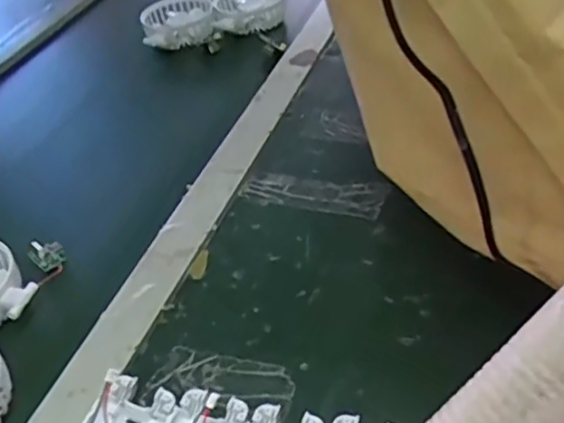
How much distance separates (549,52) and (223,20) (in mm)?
538

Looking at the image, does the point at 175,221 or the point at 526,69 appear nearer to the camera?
the point at 526,69

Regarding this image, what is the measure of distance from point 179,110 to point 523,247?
20.11 inches

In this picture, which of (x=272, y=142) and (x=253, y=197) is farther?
(x=272, y=142)

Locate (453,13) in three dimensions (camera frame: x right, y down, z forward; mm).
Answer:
(80, -93, 306)

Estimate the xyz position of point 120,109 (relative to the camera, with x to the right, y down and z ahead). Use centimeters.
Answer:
(-21.6, -13.7, 86.5)

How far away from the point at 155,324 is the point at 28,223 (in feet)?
1.537

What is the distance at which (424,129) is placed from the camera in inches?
14.80

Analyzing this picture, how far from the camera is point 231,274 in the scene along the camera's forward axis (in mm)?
470

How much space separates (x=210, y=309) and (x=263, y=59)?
377mm

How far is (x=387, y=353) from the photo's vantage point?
403 mm

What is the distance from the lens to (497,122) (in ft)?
1.065

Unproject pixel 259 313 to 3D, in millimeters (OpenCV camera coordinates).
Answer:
(-15, 70, 437)

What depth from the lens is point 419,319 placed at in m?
0.422

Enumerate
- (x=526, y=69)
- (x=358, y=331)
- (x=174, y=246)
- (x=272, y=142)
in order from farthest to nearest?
(x=272, y=142)
(x=174, y=246)
(x=358, y=331)
(x=526, y=69)

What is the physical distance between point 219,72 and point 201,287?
375mm

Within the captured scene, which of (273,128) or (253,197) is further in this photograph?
(273,128)

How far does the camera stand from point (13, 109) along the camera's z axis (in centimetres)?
99.1

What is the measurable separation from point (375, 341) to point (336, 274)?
2.58 inches

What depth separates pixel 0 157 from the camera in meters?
0.910

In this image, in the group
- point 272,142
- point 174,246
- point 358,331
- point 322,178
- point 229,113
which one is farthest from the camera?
point 229,113

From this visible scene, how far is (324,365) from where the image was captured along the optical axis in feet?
1.312

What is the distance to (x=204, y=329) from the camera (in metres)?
0.435
